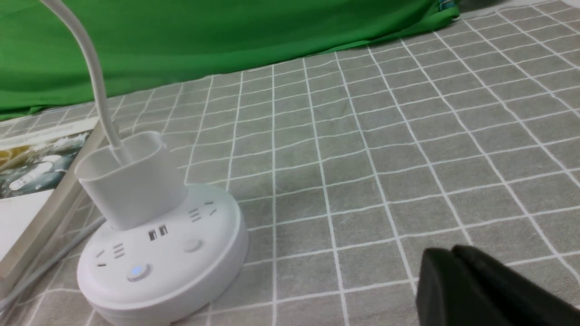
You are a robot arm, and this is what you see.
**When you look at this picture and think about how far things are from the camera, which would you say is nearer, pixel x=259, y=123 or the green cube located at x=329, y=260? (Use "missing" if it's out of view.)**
missing

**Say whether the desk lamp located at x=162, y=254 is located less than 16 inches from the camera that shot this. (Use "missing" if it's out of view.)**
yes

